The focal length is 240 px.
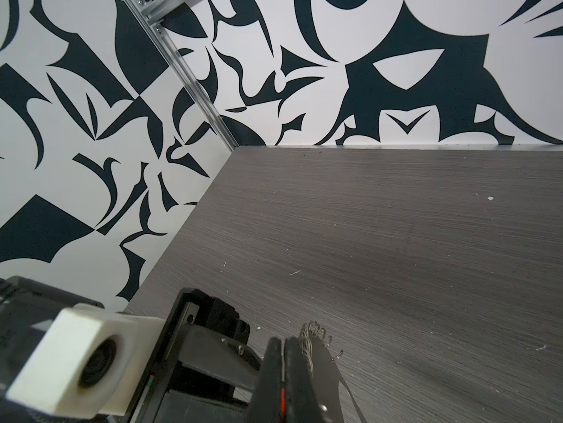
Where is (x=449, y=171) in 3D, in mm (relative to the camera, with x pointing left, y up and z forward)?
(-323, 71, 451)

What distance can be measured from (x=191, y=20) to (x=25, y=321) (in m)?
0.696

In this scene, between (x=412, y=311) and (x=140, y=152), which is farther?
(x=140, y=152)

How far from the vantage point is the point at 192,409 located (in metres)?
0.131

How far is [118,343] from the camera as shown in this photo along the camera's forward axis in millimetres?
112

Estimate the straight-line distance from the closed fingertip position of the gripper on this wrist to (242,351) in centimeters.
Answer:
9.8

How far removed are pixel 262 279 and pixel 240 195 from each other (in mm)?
276

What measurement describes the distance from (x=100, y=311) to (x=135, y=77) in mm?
728

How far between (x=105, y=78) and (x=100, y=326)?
2.332 ft

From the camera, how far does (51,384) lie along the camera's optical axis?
8.5cm

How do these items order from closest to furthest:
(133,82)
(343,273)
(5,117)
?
(343,273)
(5,117)
(133,82)

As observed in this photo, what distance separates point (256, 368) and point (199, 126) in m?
0.781

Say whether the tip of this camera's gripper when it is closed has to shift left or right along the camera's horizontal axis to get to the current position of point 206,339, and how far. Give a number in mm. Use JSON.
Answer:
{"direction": "left", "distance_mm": 48}

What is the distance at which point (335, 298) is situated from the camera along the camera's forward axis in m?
0.408

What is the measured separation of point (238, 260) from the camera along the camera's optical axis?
553 millimetres

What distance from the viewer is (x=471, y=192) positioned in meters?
0.411

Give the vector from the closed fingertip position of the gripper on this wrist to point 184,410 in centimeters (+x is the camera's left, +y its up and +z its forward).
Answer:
(5.4, -5.3, 3.7)

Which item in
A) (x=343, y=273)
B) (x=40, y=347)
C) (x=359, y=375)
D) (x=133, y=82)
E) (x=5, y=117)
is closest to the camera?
(x=40, y=347)

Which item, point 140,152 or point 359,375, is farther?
point 140,152

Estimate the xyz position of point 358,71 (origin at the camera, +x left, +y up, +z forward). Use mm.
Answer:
(-159, 271, 490)

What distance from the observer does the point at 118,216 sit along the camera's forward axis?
658 mm

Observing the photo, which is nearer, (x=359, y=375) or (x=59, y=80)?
(x=359, y=375)

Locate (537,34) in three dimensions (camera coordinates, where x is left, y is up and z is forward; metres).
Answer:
(-0.362, 0.234, 0.335)

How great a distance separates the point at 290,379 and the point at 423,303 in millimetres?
357

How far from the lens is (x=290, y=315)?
1.395 feet

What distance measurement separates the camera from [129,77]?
24.89 inches

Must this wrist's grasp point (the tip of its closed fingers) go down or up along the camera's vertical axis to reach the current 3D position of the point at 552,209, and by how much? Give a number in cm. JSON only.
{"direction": "up", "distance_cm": 5.5}
